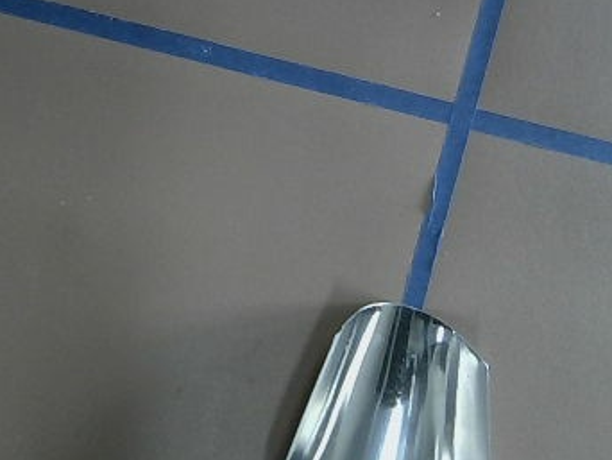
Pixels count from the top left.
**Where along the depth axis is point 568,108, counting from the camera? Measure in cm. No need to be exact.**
That's 37 centimetres.

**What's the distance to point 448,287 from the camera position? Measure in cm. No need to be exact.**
The camera is 38 centimetres from point 448,287.

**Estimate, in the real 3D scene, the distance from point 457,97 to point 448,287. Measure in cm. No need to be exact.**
Roughly 9 centimetres.

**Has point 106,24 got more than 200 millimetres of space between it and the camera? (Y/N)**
Y.

